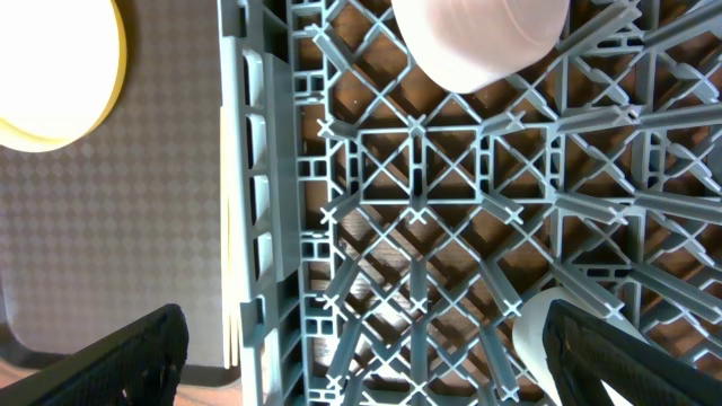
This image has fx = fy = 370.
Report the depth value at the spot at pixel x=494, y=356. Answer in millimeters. 255 millimeters
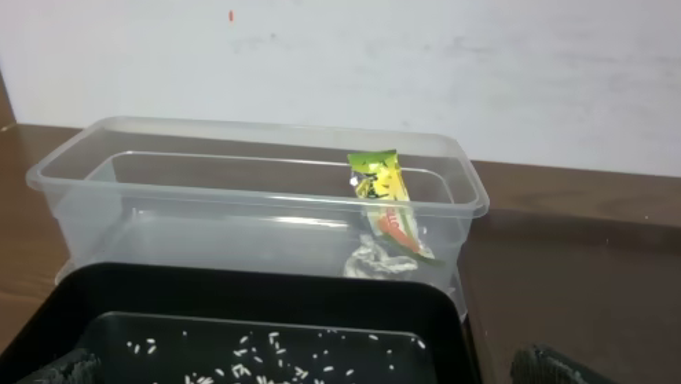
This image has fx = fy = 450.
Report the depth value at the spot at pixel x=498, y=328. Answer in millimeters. 339 millimeters
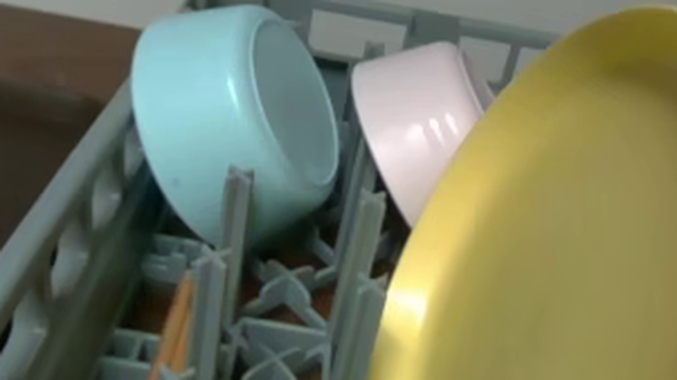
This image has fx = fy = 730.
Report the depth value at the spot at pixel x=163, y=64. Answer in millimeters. 301 millimeters
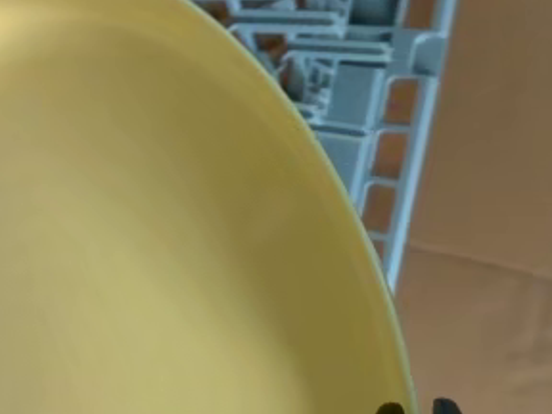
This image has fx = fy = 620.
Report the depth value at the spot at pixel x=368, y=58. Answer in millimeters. 448 millimeters
